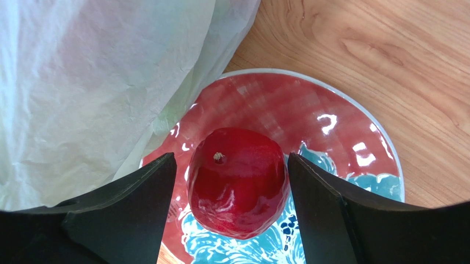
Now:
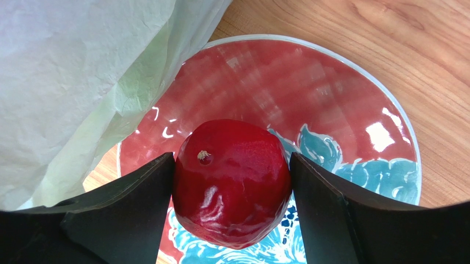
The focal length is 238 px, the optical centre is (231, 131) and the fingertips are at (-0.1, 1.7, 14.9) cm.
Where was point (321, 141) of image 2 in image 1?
[318, 157]
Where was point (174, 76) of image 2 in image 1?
[193, 101]
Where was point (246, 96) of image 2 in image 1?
[253, 118]
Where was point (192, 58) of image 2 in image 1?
[208, 86]
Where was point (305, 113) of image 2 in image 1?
[303, 133]
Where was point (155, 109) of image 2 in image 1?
[177, 127]
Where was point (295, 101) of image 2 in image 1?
[295, 123]
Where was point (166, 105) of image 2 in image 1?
[184, 124]
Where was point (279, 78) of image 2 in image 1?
[281, 104]
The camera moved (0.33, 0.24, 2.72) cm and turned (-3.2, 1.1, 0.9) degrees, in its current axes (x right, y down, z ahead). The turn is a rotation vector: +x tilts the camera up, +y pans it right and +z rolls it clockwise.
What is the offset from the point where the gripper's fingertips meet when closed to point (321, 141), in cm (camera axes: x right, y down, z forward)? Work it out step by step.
Match in image 1: (318, 157)
Lens distortion: small
Corrected for the turn = (318, 157) rotated by (3.2, -1.1, -0.9) degrees = (313, 142)
Shift in x = 313 - 321 = -8 px, too small to triangulate
Depth ~ 16.7 cm
Right of the camera = (x - centre x) * depth / focal length = (321 - 231) * 16.7 / 238 = 6.3 cm
Down from the camera = (y - centre y) * depth / focal length = (141 - 131) * 16.7 / 238 = 0.7 cm
From the fingertips = (right, down, depth) - fingertips = (6.3, 0.7, 16.7) - (-0.1, 1.7, 14.9) = (6.4, -1.0, 1.8) cm
Is that point where the fingertips would close? no
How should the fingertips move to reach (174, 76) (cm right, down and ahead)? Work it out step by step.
Match in image 1: (193, 101)
Lens distortion: small
Corrected for the turn = (193, 101) rotated by (3.2, -1.1, -0.9) degrees = (187, 88)
Shift in x = 187 - 174 = 13 px
Pixels from centre = 187 - 231 = -44 px
Depth = (focal length * move right - pixels from centre * move ahead) / shift = (238 * 0.33 - (-44) * 2.72) / 13 = (78.54 - (-119.68)) / 13 = 198.22 / 13 = 15.2 cm
Right of the camera = (x - centre x) * depth / focal length = (174 - 231) * 15.2 / 238 = -3.6 cm
Down from the camera = (y - centre y) * depth / focal length = (76 - 131) * 15.2 / 238 = -3.5 cm
From the fingertips = (right, down, depth) - fingertips = (-3.6, -3.5, 15.2) - (-0.1, 1.7, 14.9) = (-3.5, -5.2, 0.3) cm
Is that point where the fingertips would close? no
